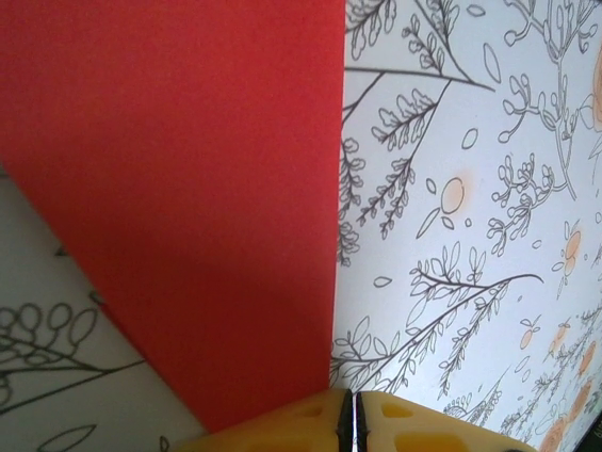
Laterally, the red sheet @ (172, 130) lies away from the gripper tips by 2.4 cm left.
